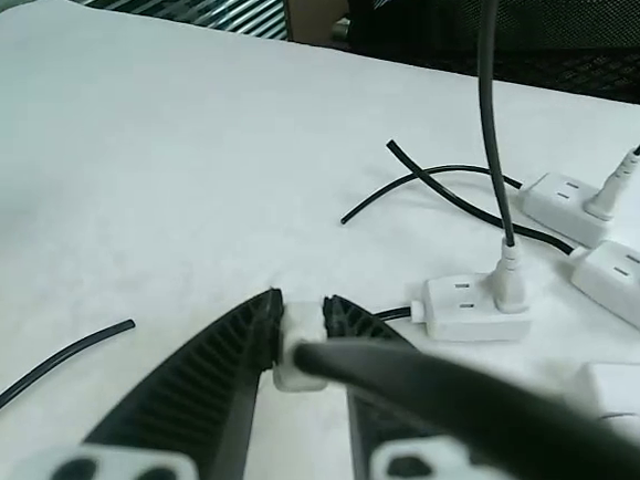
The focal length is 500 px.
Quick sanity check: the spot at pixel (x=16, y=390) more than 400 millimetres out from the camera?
Nope
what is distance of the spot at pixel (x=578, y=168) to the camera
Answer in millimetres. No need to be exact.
344
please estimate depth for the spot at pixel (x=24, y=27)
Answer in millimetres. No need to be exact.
594
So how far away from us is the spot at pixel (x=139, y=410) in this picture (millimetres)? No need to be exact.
87
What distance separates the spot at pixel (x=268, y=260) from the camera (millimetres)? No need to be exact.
301
